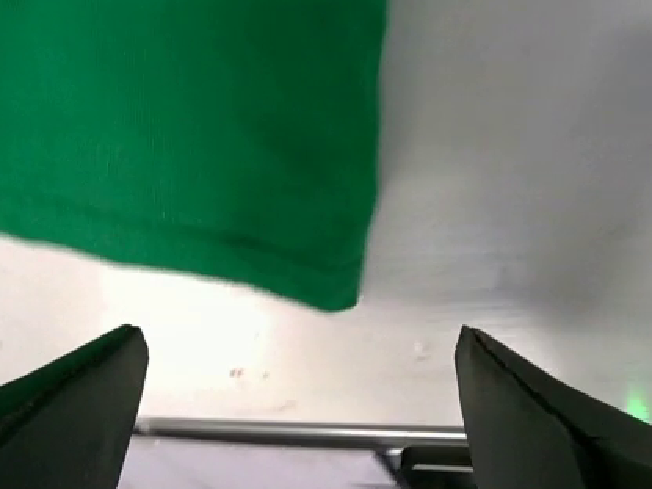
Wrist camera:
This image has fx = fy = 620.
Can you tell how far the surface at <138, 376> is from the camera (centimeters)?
14.2 centimeters.
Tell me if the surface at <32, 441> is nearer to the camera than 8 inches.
Yes.
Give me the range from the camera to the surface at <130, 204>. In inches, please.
6.8 inches.
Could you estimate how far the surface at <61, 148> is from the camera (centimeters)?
15.9 centimeters.
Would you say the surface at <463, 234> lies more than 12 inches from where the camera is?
No.
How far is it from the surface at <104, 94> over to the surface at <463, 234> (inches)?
3.7 inches.
